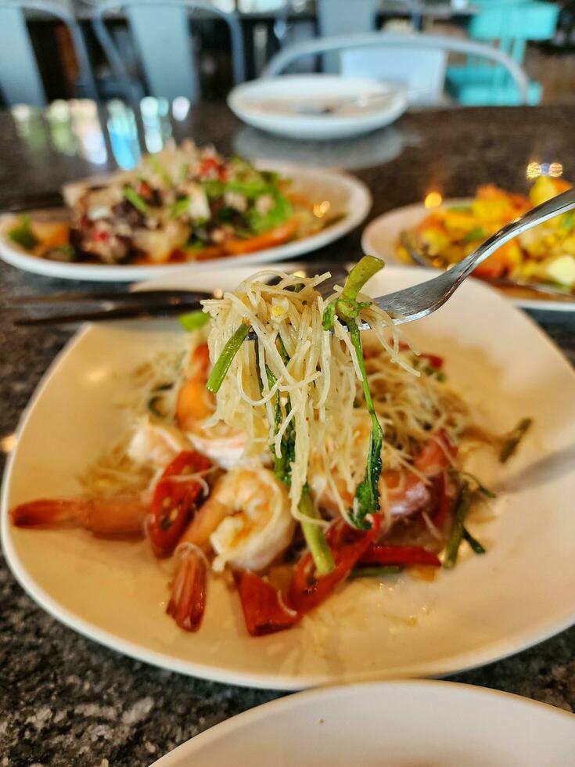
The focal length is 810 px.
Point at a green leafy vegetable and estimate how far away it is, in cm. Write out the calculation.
Location: (377, 434)
Edges: (356, 265), (368, 526)
Apparent size = √((368 - 356)² + (526 - 265)²) = 261 px
Physical size ≈ 9.1 cm
Distance = focal length · physical size / apparent size = 810 · 9.1 / 261 = 28.2 cm
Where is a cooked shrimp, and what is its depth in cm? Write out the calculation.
Location: (231, 536)
Edges: (170, 614), (275, 478)
Apparent size = √((275 - 170)² + (614 - 478)²) = 172 px
Physical size ≈ 6.8 cm
Distance = focal length · physical size / apparent size = 810 · 6.8 / 172 = 32.0 cm
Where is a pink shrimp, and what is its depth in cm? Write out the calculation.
Location: (85, 514)
Edges: (10, 513), (145, 516)
Apparent size = √((145 - 10)² + (516 - 513)²) = 135 px
Physical size ≈ 5.4 cm
Distance = focal length · physical size / apparent size = 810 · 5.4 / 135 = 32.4 cm
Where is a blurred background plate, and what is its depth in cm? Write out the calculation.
Location: (310, 99)
Edges: (228, 102), (406, 106)
Apparent size = √((406 - 228)² + (106 - 102)²) = 178 px
Physical size ≈ 18.0 cm
Distance = focal length · physical size / apparent size = 810 · 18.0 / 178 = 81.9 cm
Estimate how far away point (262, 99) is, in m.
0.843
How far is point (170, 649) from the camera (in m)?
0.279
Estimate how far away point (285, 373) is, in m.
0.289
